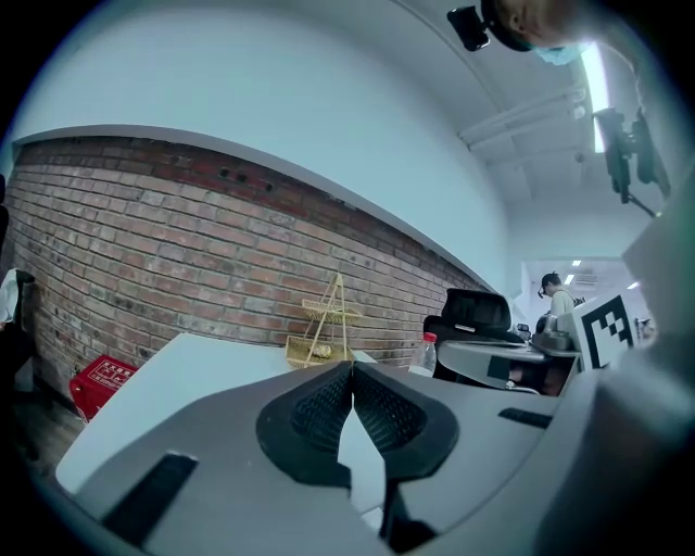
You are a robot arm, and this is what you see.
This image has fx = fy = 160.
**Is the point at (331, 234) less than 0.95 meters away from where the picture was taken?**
yes

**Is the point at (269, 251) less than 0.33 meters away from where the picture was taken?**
no

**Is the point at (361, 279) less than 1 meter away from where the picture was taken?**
yes

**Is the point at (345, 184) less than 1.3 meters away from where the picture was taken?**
yes

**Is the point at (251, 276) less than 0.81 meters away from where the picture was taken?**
yes

